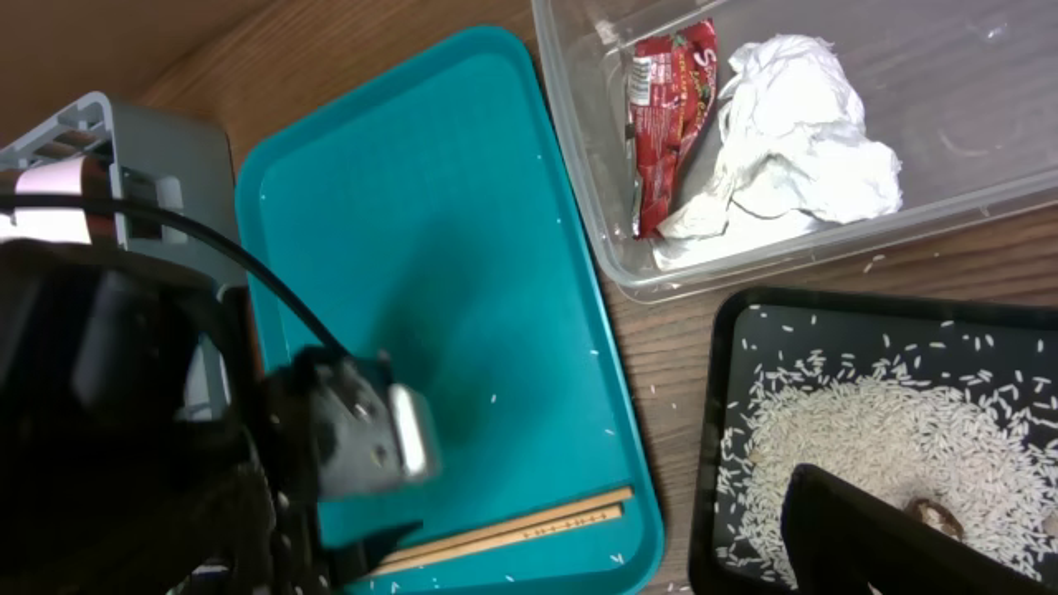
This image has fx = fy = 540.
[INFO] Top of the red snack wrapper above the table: 44mm
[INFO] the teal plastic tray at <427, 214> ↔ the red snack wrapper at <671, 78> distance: 203mm
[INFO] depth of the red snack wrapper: 331mm
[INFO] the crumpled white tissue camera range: 284mm
